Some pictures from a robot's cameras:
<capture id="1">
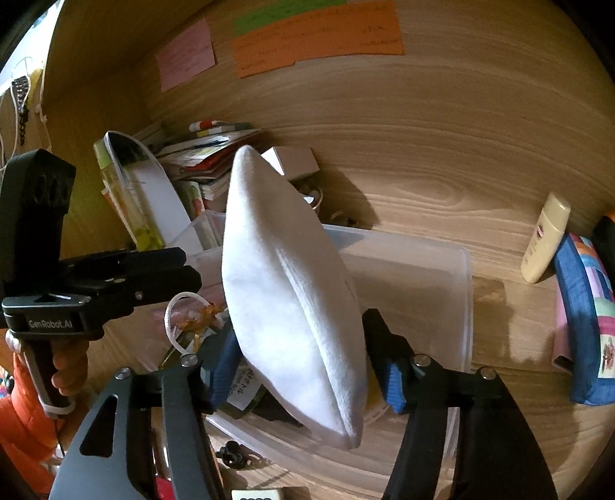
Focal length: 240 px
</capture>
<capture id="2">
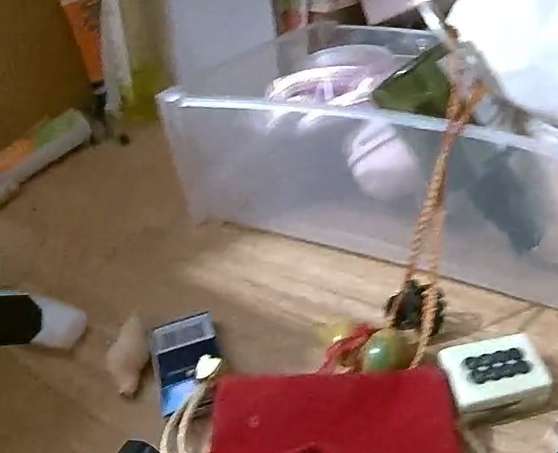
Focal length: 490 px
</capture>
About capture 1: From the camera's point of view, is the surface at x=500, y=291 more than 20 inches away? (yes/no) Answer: No.
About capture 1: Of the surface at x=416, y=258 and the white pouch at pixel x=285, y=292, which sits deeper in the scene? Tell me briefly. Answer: Farther: the surface at x=416, y=258
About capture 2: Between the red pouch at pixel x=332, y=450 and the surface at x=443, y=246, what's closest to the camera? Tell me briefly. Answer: Closer: the red pouch at pixel x=332, y=450
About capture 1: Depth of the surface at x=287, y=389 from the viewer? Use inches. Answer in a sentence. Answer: It's about 2.9 inches away.
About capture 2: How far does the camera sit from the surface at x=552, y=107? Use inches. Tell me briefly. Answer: About 6.4 inches from the camera.
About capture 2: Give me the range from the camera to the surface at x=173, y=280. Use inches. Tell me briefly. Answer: Somewhere near 9.1 inches.
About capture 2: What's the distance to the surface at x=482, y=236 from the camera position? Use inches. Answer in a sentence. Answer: Its depth is about 7.1 inches.
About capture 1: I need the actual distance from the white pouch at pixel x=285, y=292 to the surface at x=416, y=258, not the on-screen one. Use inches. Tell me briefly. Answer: Around 5.3 inches, point to point.
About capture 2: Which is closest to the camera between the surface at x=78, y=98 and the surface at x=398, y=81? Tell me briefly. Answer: Looks like the surface at x=398, y=81.
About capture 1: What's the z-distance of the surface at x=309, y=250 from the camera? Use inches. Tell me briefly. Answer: Looks like 2.8 inches.
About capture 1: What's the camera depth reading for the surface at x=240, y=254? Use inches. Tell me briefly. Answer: Looks like 2.6 inches.
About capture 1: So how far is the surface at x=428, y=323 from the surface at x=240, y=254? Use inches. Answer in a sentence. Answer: That's roughly 7.1 inches.
